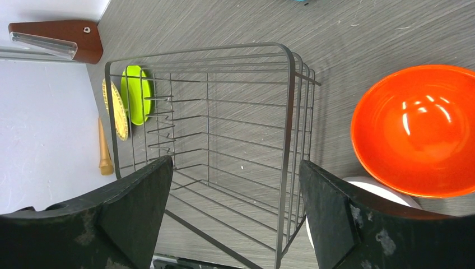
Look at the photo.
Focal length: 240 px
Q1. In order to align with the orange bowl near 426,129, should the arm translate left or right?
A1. Right.

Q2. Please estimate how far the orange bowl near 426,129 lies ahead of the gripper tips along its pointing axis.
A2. 6.4 cm.

